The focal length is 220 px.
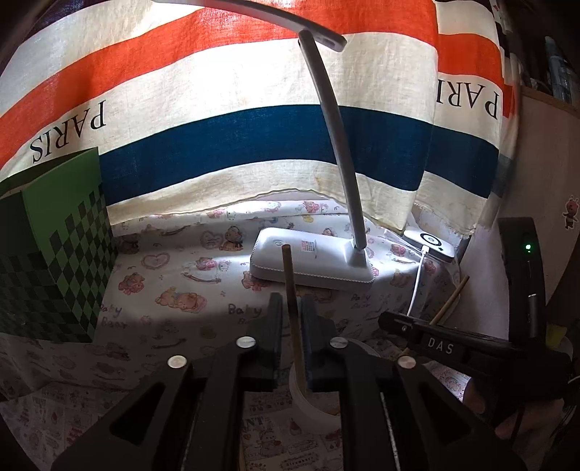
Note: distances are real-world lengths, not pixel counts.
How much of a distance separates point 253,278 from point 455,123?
0.974 ft

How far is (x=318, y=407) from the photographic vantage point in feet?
0.488

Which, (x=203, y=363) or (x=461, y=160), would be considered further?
(x=461, y=160)

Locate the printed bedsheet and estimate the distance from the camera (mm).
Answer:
(174, 290), 189 mm

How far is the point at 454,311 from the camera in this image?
330 millimetres

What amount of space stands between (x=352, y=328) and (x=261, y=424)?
0.582ft

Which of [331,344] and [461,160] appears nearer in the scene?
[331,344]

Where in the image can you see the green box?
(62, 254)

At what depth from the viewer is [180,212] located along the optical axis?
234 millimetres

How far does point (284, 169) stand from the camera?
250 mm

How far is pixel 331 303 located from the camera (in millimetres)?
227

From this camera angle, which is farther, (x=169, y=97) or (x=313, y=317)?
(x=169, y=97)

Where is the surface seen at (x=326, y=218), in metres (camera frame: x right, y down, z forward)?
(0.054, -0.034, 0.320)

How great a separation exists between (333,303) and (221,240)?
0.496 ft

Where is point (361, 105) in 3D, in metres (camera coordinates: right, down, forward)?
(0.064, -0.121, 0.163)

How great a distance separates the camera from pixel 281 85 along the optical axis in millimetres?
186

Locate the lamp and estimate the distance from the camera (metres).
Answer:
[312, 265], 0.218 metres

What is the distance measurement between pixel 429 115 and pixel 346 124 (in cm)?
8.0

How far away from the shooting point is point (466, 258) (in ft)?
1.026

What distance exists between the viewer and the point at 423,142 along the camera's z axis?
156mm
